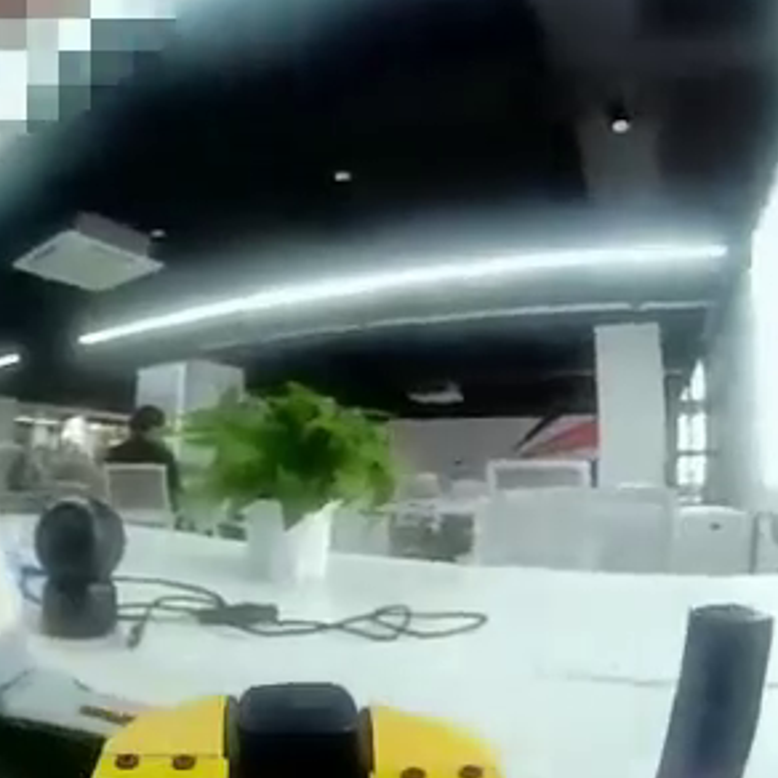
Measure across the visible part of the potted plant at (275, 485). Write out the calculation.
True size ≈ 29.4 cm
Endpoints: (210, 500), (390, 460)
Size in pixels = √((390 − 210)² + (500 − 460)²) = 184 px
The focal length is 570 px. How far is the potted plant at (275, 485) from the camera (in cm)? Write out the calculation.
Distance from the camera = focal length × true size ÷ size in pixels = 570 × 29.4 ÷ 184 = 91.1 cm
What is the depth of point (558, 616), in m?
0.650
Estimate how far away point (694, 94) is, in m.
1.938
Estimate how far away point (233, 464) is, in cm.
87.6
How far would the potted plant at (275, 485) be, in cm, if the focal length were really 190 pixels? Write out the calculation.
Distance from the camera = focal length × true size ÷ size in pixels = 190 × 29.4 ÷ 184 = 30.4 cm
